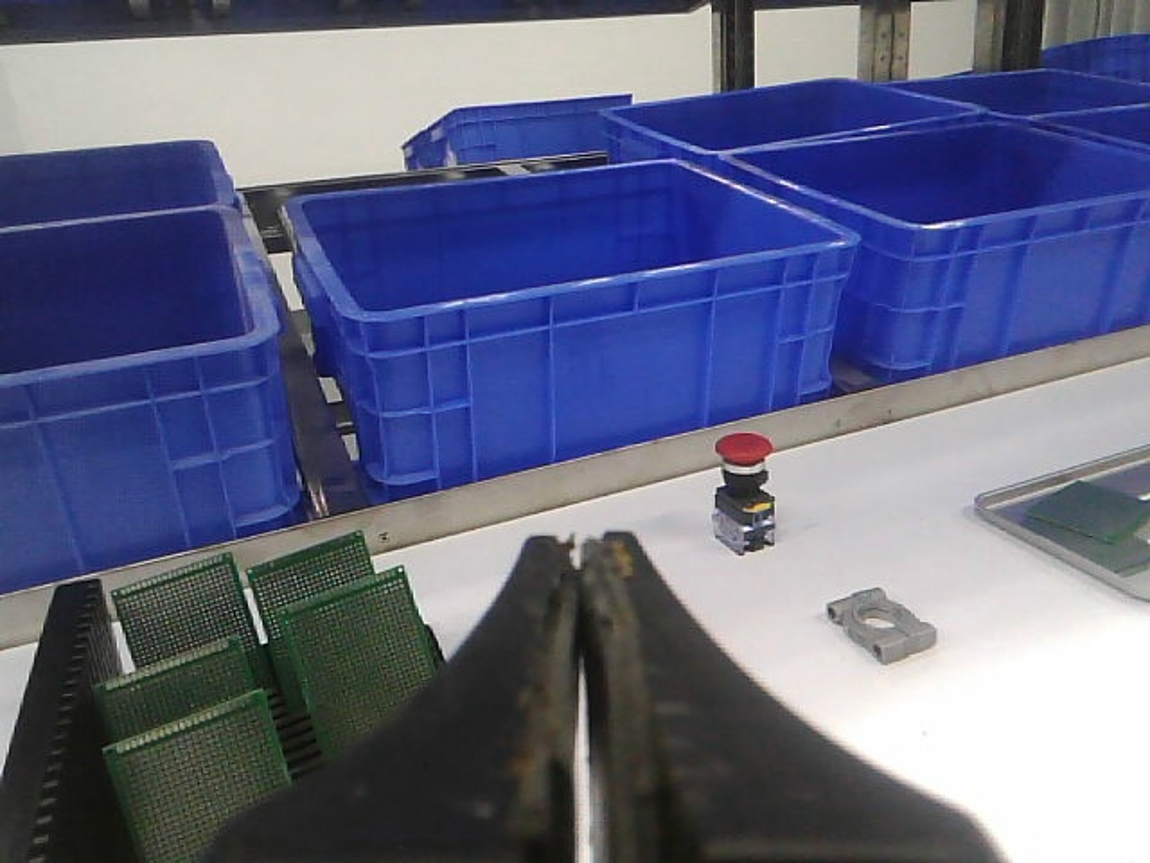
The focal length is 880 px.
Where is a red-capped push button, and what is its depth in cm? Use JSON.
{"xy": [744, 448], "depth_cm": 58.1}
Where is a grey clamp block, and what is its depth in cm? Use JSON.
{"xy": [895, 633], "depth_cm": 49.9}
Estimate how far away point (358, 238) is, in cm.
81.7
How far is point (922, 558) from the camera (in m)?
0.58
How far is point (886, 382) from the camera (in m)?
0.77
